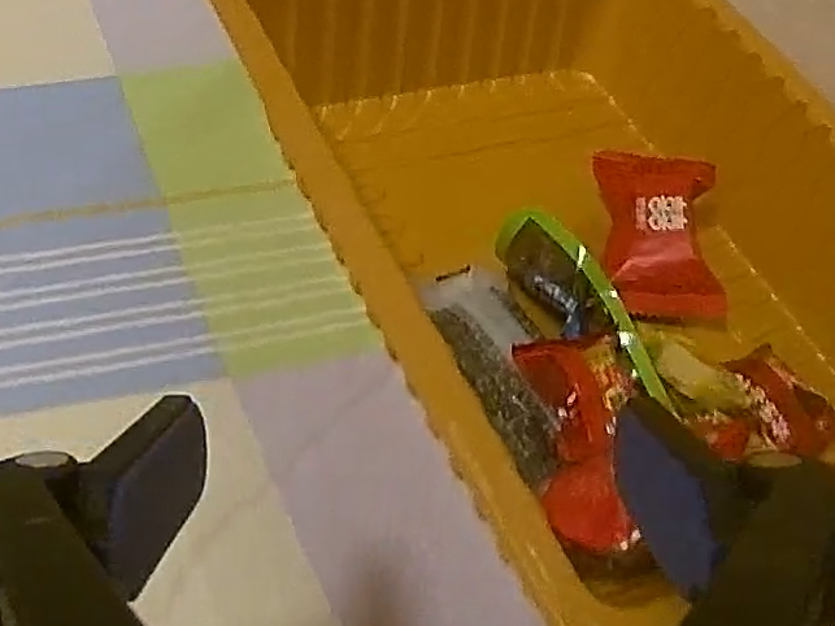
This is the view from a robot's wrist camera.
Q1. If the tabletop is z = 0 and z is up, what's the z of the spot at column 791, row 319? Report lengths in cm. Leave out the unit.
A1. 0.0

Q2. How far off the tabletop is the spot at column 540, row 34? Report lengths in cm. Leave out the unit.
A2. 2.0

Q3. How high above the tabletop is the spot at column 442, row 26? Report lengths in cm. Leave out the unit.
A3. 2.9

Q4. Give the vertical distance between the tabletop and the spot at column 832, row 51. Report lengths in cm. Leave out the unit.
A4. 4.7

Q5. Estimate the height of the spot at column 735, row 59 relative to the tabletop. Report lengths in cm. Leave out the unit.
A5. 5.4

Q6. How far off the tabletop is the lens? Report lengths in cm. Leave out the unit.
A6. 25.3

